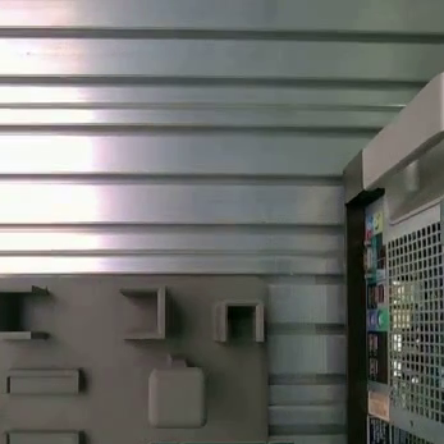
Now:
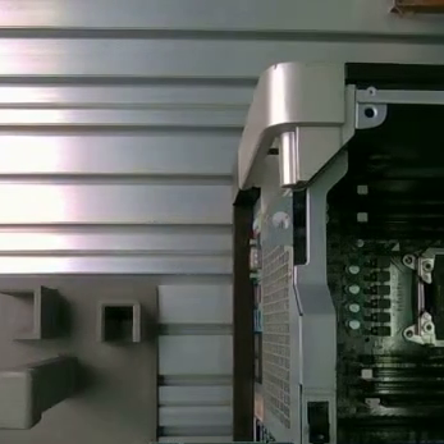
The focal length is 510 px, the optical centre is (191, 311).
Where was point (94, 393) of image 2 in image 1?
[206, 392]
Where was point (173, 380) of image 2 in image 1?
[283, 379]
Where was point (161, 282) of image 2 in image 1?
[271, 282]
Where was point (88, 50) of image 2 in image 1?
[196, 51]
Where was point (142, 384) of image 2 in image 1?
[253, 383]
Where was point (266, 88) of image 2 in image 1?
[441, 91]
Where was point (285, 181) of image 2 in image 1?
out of view
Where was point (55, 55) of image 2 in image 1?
[163, 56]
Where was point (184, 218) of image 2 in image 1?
[293, 218]
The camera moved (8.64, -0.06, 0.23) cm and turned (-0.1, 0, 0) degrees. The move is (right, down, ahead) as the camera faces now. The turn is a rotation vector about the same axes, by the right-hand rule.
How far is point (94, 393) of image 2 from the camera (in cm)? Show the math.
In image 1: (206, 392)
Lens distortion: small
Corrected for the turn = (206, 392) rotated by (0.1, 0, 0) degrees = (206, 391)
Disparity in x = 206 − 94 = 112 px
Pixels from centre = 206 − 191 = 15 px
Depth = (focal length × move right − pixels from centre × move ahead) ÷ disparity = (510 × 8.64 − 15 × 0.23) ÷ 112 = (4406.4 − 3.45) ÷ 112 = 4402.95 ÷ 112 = 39.3 cm
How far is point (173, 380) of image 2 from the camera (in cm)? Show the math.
In image 1: (283, 379)
Lens distortion: small
Corrected for the turn = (283, 379) rotated by (0.1, 0, 0) degrees = (283, 378)
Disparity in x = 283 − 173 = 110 px
Pixels from centre = 283 − 191 = 92 px
Depth = (focal length × move right − pixels from centre × move ahead) ÷ disparity = (510 × 8.64 − 92 × 0.23) ÷ 110 = (4406.4 − 21.16) ÷ 110 = 4385.24 ÷ 110 = 39.9 cm
